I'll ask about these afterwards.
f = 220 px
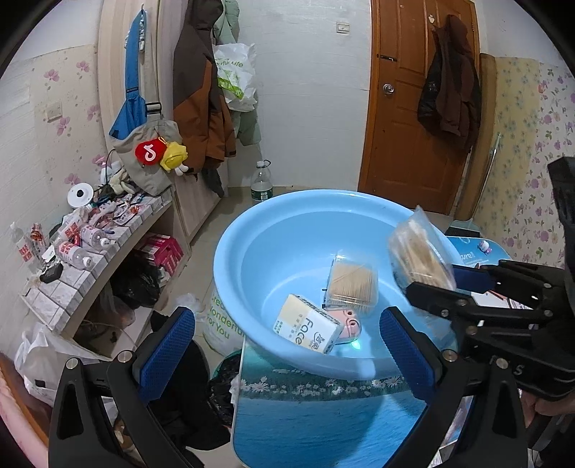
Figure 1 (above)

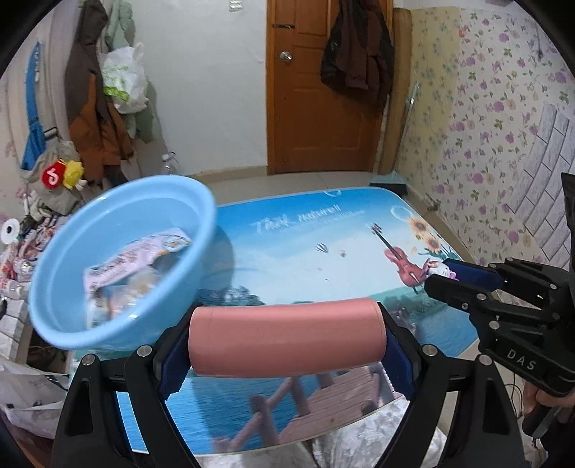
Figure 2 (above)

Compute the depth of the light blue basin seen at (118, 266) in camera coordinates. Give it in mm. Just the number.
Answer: 206
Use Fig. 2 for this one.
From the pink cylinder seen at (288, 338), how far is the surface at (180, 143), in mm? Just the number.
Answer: 1621
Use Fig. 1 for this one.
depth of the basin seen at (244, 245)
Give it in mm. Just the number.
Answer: 234
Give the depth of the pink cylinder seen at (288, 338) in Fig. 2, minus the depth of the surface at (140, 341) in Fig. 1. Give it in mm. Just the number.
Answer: -610
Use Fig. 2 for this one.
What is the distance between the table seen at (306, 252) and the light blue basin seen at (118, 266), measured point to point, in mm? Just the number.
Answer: 245
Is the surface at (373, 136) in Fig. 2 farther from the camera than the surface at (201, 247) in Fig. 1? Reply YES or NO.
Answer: YES
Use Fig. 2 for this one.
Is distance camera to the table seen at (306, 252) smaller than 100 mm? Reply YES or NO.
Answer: NO
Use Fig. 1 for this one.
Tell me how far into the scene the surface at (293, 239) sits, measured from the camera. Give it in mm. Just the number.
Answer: 296
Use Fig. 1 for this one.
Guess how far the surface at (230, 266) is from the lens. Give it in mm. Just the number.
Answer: 192
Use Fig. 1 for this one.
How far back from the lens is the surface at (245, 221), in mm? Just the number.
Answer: 243
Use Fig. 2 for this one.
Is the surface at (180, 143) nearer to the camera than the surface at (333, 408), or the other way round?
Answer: surface at (333, 408)
